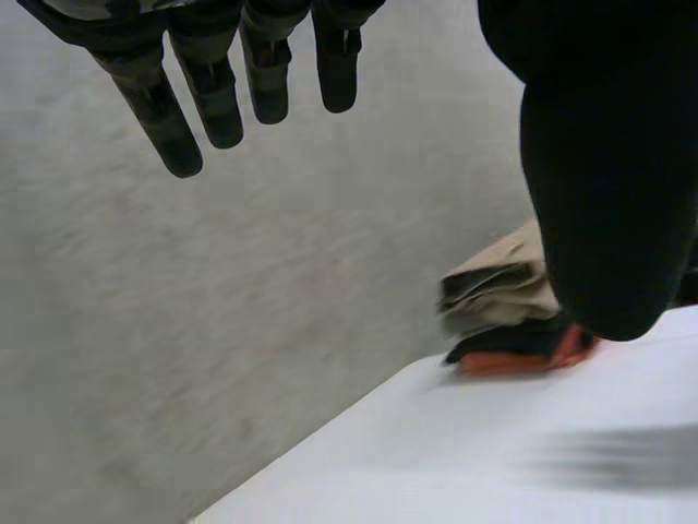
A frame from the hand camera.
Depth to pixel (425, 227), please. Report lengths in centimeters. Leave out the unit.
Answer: 117.8
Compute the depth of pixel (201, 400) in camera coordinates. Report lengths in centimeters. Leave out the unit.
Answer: 64.1
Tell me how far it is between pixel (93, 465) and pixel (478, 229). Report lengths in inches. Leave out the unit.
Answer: 46.2
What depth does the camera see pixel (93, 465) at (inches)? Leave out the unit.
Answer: 20.8
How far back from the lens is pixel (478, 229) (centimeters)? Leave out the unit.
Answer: 137.2
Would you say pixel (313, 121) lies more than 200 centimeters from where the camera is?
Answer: no
